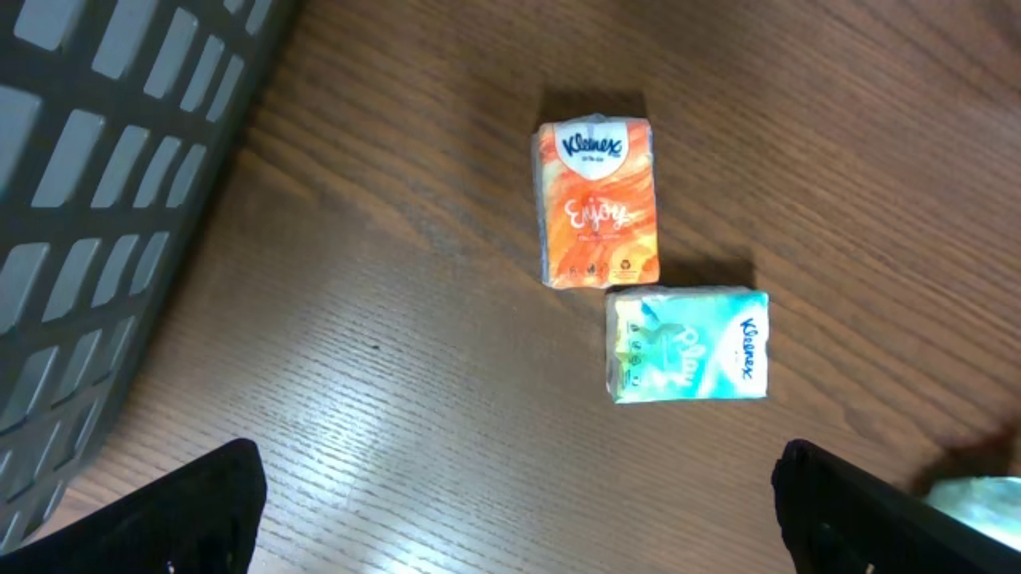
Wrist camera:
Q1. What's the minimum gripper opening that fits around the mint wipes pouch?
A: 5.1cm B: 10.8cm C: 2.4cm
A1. A

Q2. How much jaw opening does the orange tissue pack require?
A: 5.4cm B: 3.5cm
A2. A

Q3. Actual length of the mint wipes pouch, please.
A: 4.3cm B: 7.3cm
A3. B

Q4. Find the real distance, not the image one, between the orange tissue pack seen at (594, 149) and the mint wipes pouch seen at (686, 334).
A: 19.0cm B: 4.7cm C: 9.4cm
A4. C

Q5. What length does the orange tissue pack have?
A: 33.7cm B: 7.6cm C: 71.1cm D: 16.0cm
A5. B

